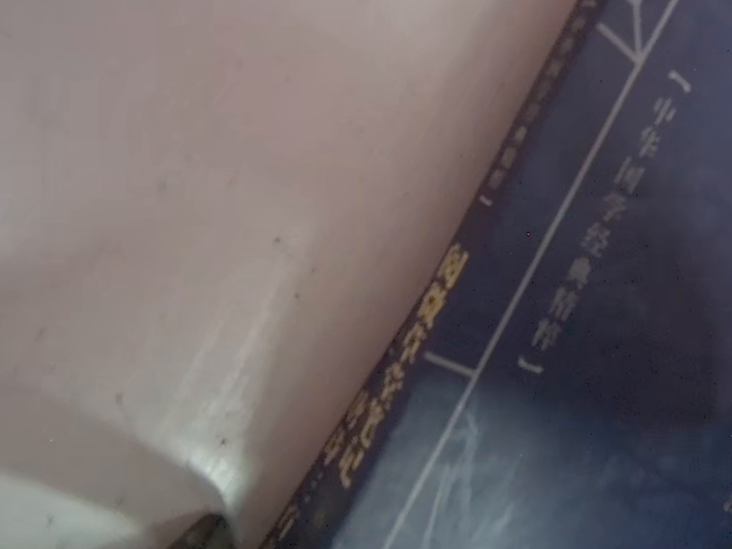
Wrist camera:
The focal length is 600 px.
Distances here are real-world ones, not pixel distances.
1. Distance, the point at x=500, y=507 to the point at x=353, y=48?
67 millimetres
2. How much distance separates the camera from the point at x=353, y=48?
86 millimetres
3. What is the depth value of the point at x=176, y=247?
90 millimetres
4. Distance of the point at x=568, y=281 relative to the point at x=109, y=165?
62 millimetres
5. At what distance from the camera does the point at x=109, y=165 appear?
84 millimetres
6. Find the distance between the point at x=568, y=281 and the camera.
84 millimetres
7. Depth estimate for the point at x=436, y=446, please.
88 millimetres
